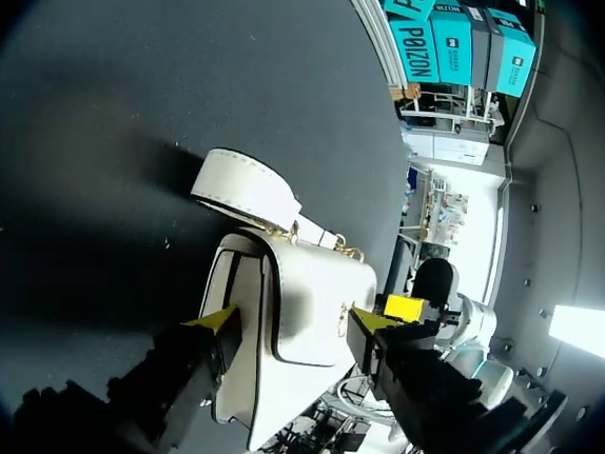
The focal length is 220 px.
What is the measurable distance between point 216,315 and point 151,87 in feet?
0.35

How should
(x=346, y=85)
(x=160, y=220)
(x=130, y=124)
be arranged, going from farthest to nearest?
(x=346, y=85) → (x=160, y=220) → (x=130, y=124)

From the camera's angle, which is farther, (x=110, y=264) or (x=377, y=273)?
(x=377, y=273)

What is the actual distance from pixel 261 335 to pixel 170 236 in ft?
0.21

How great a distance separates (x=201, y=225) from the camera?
11.0 cm

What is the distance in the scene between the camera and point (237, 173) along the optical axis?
8.3cm

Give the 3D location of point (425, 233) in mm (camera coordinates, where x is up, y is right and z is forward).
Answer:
(-111, 2454, 3980)

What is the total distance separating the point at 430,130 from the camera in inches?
121.38

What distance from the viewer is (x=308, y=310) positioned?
108 millimetres

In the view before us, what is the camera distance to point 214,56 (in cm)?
9.0

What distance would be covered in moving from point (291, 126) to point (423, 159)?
4616 millimetres

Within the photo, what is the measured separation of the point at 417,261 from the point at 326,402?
10.840 feet

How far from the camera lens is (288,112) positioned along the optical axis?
0.15 metres

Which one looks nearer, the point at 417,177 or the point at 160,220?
the point at 160,220

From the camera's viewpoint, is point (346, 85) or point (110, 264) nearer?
point (110, 264)

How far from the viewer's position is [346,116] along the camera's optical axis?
235 mm

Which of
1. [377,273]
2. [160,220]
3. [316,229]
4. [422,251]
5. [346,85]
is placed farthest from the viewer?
[422,251]

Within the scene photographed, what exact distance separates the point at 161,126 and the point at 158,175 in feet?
0.08

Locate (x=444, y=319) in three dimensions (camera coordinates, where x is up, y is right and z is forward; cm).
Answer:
(-11.8, 18.5, 22.8)

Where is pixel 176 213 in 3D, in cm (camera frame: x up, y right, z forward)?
(0.7, -6.1, 9.6)

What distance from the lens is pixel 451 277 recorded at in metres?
0.26

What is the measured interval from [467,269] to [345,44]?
4.91m

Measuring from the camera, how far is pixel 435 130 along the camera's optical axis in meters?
3.04
